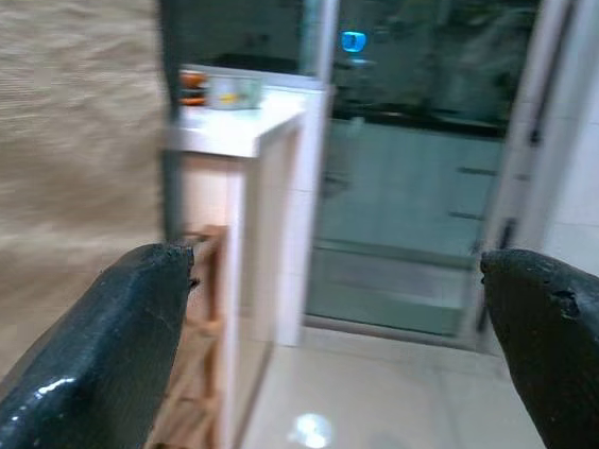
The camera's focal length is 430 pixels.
**Question:** I'm checking: the surface at [301, 430] further than 200 cm from the camera?
A: Yes
B: No
**Answer:** B

**Question:** please estimate depth for the surface at [552, 109]
A: 232.7 cm
B: 112.9 cm
C: 26.6 cm
D: 54.7 cm
**Answer:** B

**Question:** So how far away from us is the surface at [105, 80] in this picture?
A: 55.9 cm
B: 23.6 cm
C: 36.3 cm
D: 15.3 cm
**Answer:** C

**Question:** what depth is the surface at [293, 188] at
A: 19.7 cm
B: 35.6 cm
C: 116.7 cm
D: 64.5 cm
**Answer:** C

**Question:** Which object has the greater depth, the surface at [10, 234] or the surface at [309, 428]?
A: the surface at [10, 234]
B: the surface at [309, 428]
**Answer:** B

**Question:** Not the pixel distance, the real one: how far is the surface at [35, 370] from the surface at [552, 109]?
A: 79.4 cm
B: 133.2 cm
C: 47.4 cm
**Answer:** B

**Question:** Please report the distance between the lens and the surface at [35, 370].
A: 0.7 cm
B: 1.4 cm
C: 2.9 cm
D: 5.8 cm
**Answer:** D

